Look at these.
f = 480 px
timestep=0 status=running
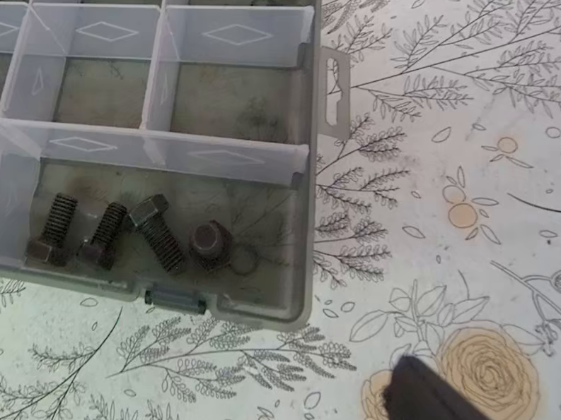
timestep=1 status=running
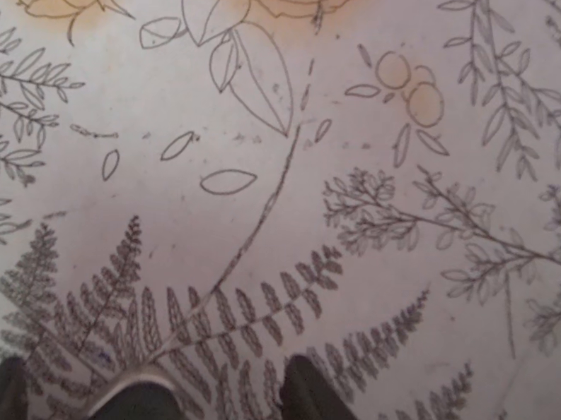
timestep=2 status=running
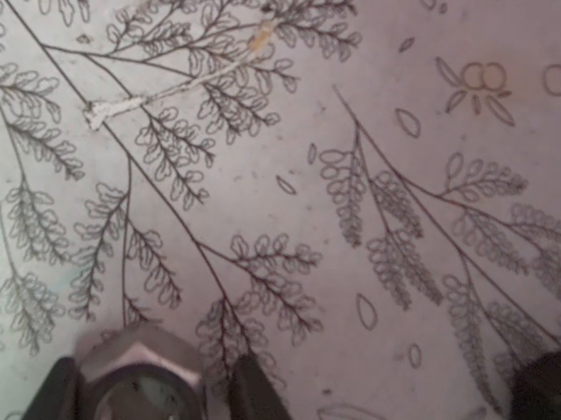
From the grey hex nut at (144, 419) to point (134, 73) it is 6.6cm.
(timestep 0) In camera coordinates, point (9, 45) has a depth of 25.8cm.
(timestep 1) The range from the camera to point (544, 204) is 13.3cm.
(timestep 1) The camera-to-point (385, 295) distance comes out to 12.2cm.
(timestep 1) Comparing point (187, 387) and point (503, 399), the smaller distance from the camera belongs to point (187, 387).
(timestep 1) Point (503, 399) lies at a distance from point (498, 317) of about 1.7cm.
